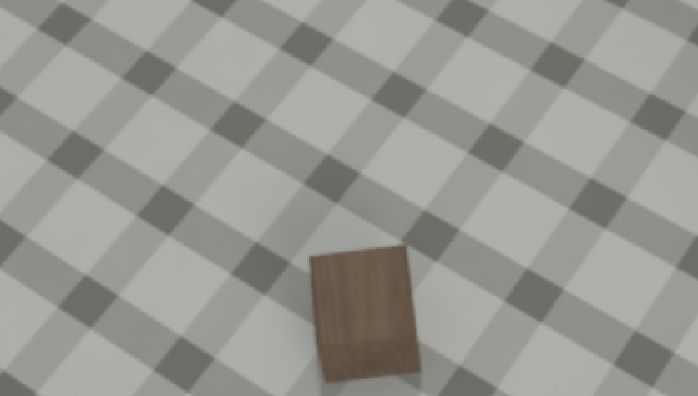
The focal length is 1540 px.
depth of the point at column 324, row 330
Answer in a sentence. From the viewpoint of this photo, the point at column 324, row 330 is 47.4 cm away.
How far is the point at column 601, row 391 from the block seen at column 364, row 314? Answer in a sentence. As the crow flies, the point at column 601, row 391 to the block seen at column 364, row 314 is 8.1 cm.
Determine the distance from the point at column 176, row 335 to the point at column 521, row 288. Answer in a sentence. The segment joining the point at column 176, row 335 and the point at column 521, row 288 has a length of 11.5 cm.
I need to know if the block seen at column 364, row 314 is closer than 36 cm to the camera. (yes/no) No.
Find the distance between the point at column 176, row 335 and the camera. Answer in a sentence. The camera's distance to the point at column 176, row 335 comes out to 51.3 cm.
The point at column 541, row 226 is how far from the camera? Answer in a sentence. The photo places the point at column 541, row 226 at a depth of 52.1 cm.
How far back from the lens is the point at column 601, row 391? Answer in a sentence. The depth of the point at column 601, row 391 is 49.0 cm.
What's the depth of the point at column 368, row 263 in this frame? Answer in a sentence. By my estimate, the point at column 368, row 263 is 48.4 cm from the camera.
